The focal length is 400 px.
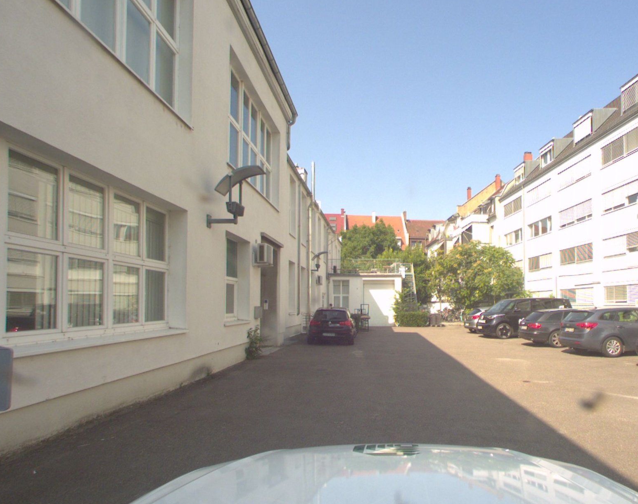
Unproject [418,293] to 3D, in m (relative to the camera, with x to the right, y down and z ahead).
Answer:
(10.45, 4.24, 40.30)

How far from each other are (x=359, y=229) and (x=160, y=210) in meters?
57.4

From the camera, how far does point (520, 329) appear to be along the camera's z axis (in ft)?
46.4

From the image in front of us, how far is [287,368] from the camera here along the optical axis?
30.1 ft

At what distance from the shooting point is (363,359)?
35.3 feet

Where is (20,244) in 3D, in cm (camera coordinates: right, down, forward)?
(-309, -4, 480)

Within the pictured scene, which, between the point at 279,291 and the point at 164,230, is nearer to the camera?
the point at 164,230

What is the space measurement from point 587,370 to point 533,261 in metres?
30.0

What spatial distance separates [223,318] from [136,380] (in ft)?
10.6

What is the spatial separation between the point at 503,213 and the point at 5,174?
4253 centimetres

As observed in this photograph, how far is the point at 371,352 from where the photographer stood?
41.5ft

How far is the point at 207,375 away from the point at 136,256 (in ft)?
8.93

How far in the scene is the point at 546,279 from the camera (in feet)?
102

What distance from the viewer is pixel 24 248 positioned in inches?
191

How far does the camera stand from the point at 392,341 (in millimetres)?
15921

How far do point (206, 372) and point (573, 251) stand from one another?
94.3 ft

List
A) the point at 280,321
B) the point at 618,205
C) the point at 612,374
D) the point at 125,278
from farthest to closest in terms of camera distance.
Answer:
the point at 618,205, the point at 280,321, the point at 612,374, the point at 125,278

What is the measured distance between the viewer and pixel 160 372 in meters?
6.73

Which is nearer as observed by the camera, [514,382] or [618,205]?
[514,382]

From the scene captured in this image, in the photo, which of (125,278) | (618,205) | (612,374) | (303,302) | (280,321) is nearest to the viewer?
(125,278)

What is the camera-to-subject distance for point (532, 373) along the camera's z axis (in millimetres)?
8180

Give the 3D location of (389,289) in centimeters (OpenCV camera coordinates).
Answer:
(566, 294, 3097)

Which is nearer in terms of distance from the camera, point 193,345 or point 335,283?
point 193,345
